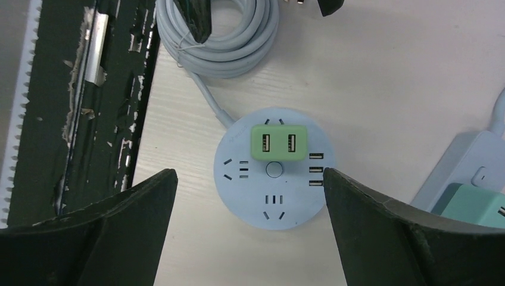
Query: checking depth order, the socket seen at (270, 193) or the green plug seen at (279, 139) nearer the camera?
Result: the green plug
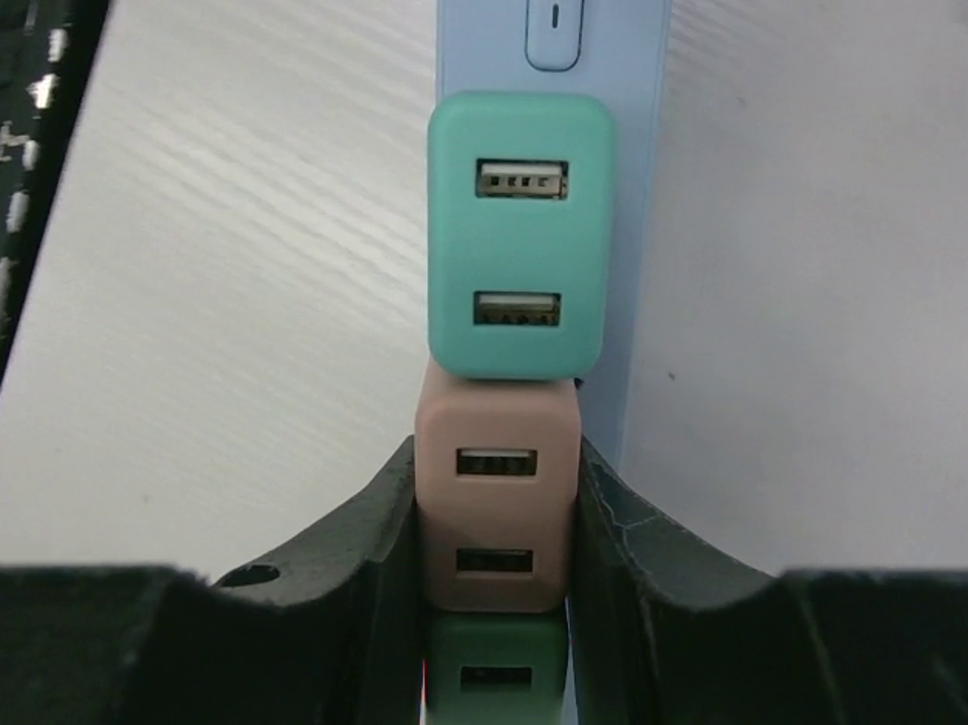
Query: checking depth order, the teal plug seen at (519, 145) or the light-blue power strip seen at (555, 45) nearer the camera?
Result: the teal plug
